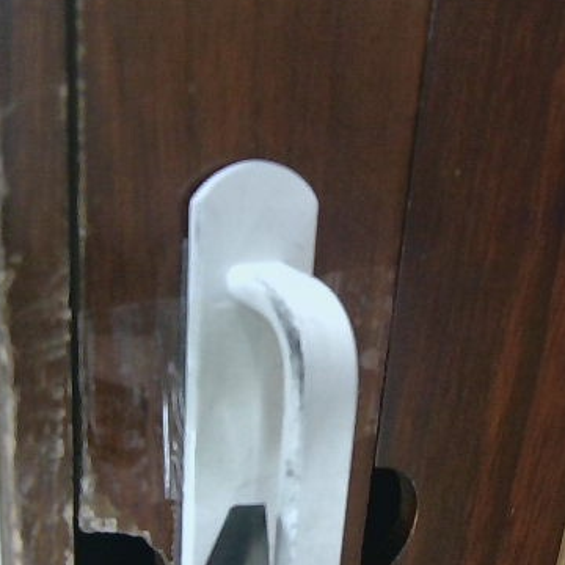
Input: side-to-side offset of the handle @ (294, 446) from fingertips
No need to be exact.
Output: left 1 in
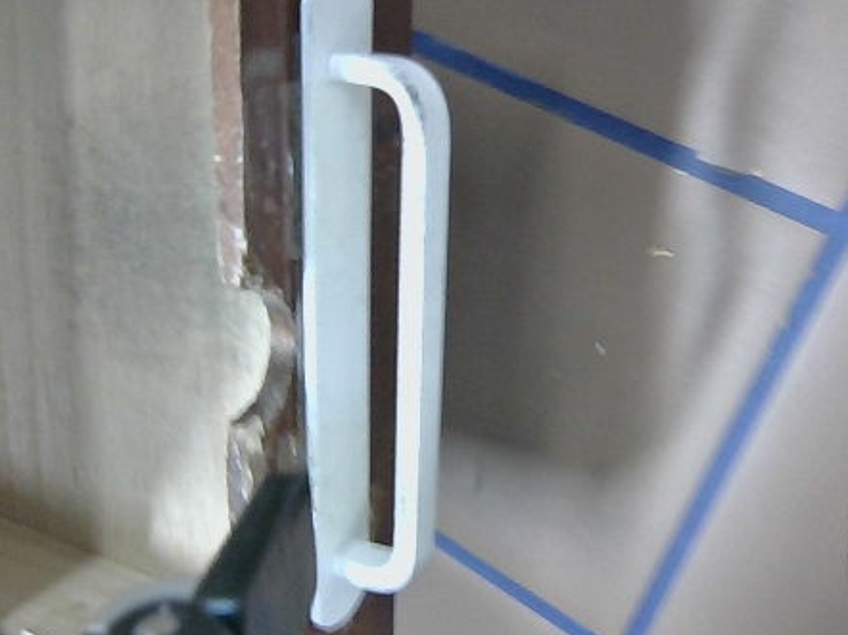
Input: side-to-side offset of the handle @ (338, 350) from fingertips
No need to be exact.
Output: left 2 in
